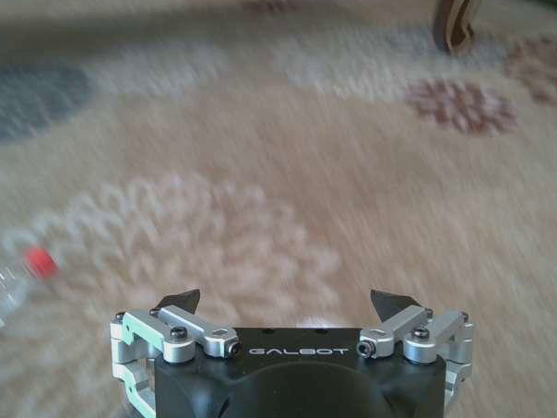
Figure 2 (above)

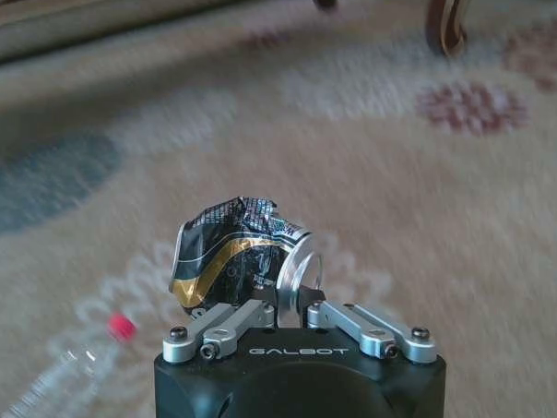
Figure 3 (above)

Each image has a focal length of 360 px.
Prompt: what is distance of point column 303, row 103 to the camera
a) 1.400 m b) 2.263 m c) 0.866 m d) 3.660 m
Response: c) 0.866 m

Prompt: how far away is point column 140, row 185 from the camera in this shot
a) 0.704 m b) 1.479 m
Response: a) 0.704 m

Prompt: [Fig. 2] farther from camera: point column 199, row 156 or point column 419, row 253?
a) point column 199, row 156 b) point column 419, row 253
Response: a) point column 199, row 156

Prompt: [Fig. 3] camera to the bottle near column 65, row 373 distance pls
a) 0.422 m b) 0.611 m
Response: a) 0.422 m

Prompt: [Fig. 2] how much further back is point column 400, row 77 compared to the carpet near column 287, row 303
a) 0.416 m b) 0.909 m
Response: a) 0.416 m

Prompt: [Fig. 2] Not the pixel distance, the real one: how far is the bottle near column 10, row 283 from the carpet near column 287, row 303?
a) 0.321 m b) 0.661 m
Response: a) 0.321 m

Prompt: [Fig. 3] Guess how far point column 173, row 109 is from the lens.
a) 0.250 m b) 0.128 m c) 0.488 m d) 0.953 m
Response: d) 0.953 m

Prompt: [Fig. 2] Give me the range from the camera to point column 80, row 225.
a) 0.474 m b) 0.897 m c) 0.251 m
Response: a) 0.474 m

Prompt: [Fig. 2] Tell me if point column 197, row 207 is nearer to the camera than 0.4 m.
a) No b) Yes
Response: a) No

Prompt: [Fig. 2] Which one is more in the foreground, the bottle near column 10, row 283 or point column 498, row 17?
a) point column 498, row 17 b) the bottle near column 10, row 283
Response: b) the bottle near column 10, row 283

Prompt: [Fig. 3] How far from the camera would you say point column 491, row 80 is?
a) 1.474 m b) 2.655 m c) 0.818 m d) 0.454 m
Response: c) 0.818 m

